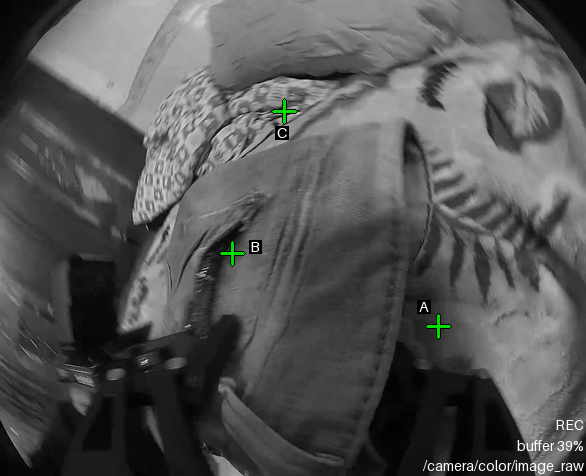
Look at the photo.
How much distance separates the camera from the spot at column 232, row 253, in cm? I'd estimate 12.8 cm.
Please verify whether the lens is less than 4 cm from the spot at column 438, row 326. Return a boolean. false
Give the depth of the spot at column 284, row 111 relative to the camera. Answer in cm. The depth is 34.6 cm.
